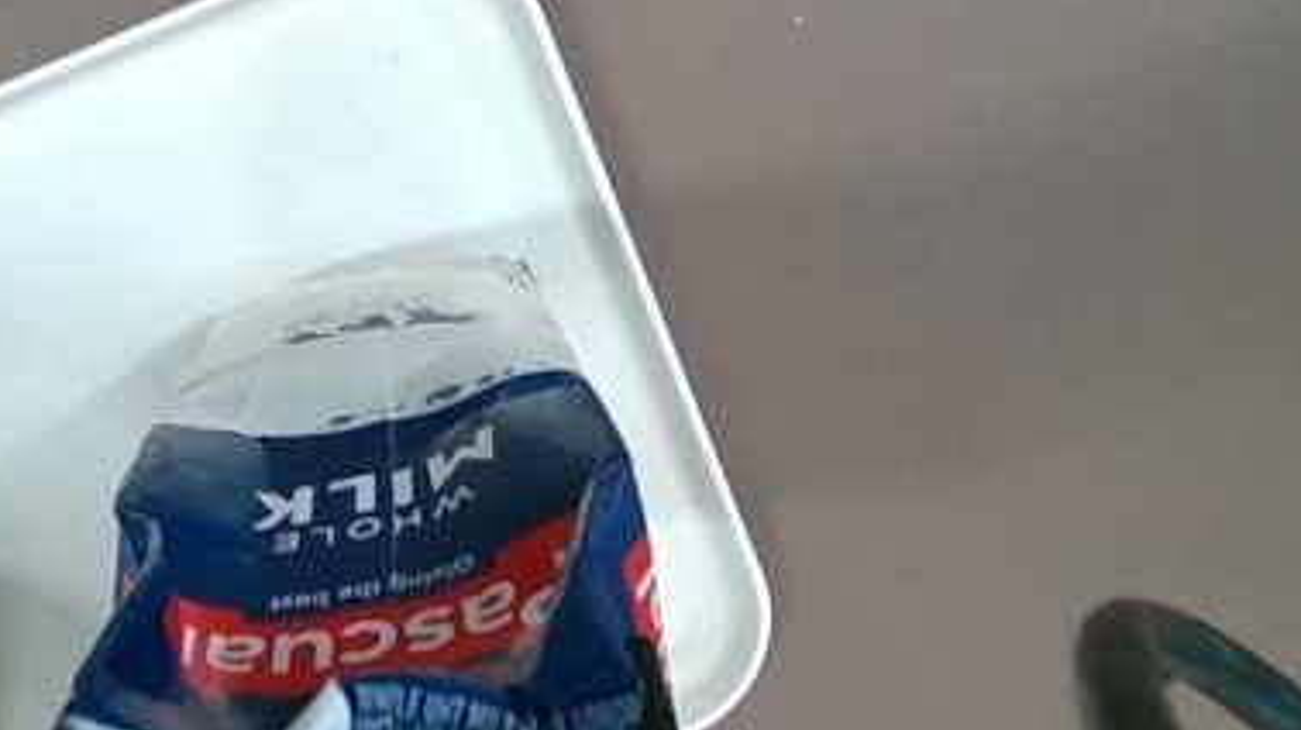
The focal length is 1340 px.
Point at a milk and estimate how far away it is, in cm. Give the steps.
Position in the image: (387, 590)
Endpoints: (92, 654), (663, 639)
Size in pixels = √((663 - 92)² + (654 - 639)²) = 571 px
Actual size ≈ 5.7 cm
Distance from the camera = focal length × actual size / size in pixels = 1340 × 5.7 / 571 = 13.4 cm
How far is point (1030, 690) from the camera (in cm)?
36.0
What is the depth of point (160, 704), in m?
0.12
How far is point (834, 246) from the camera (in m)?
0.34
